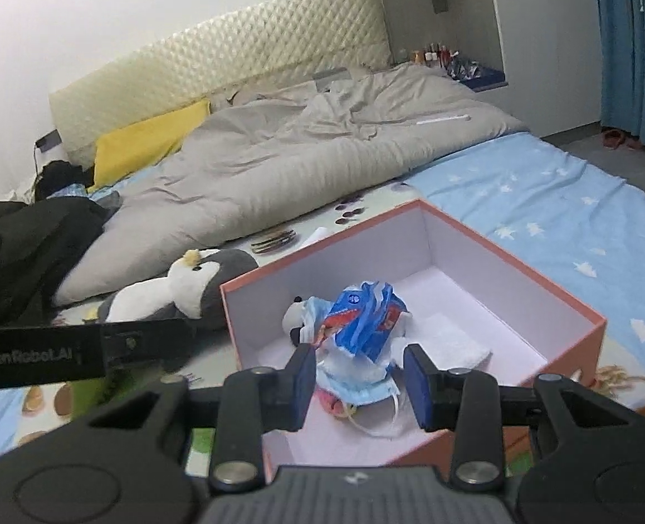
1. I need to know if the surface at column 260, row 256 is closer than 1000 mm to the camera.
Yes.
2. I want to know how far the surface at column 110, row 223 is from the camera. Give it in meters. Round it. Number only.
1.12
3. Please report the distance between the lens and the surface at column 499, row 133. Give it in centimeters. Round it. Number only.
98
